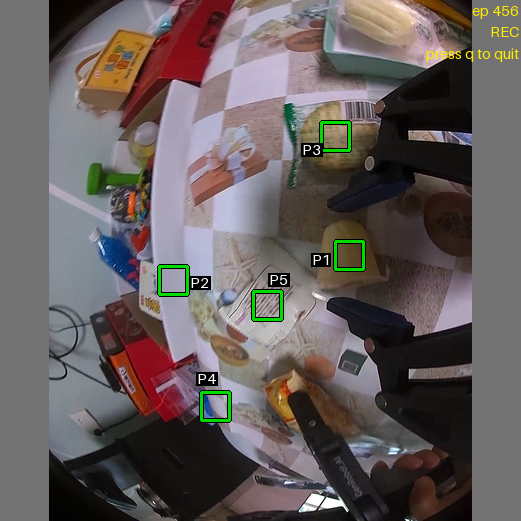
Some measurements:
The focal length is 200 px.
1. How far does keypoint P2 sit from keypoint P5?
About 15.1 cm, straight-line.
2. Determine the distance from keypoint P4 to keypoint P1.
That's roughly 32.4 cm.
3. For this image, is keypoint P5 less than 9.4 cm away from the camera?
No
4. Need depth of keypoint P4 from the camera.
25.3 cm or so.
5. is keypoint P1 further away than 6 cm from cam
Yes
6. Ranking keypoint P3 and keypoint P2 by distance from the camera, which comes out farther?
Probably keypoint P2.
